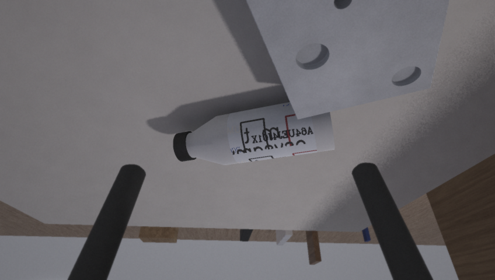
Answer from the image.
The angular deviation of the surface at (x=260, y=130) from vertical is 29 degrees.
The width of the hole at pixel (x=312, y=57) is 2 centimetres.
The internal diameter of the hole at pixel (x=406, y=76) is 2 centimetres.
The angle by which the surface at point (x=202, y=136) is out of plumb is 13 degrees.
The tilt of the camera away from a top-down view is 57 degrees.
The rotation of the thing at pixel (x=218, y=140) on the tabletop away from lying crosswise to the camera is 17 degrees.
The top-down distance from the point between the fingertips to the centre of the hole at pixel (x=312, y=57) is 4 centimetres.
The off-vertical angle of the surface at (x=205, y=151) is 51 degrees.
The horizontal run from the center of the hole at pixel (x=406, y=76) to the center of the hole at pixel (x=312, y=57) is 7 centimetres.
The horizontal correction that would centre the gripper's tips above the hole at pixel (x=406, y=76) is 11 centimetres.
